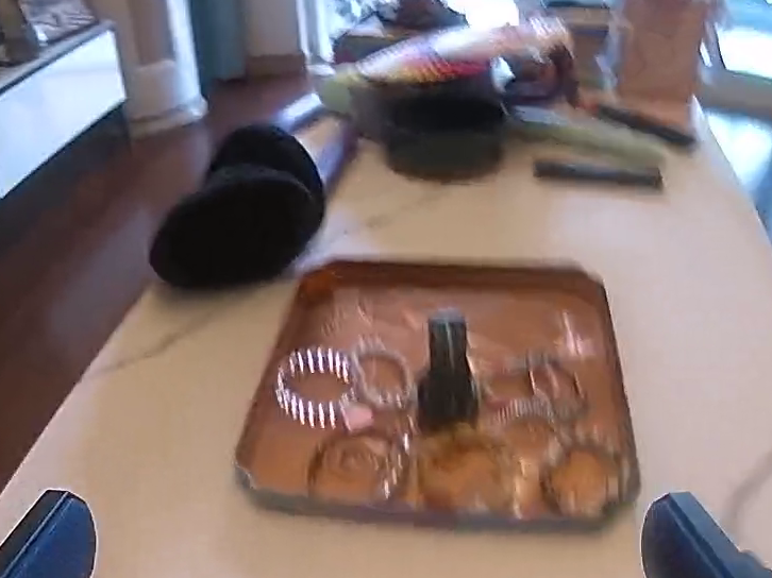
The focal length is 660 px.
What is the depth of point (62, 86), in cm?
147.3
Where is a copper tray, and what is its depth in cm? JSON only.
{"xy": [524, 309], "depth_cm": 52.3}
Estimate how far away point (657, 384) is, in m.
0.448
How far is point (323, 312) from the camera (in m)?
0.534
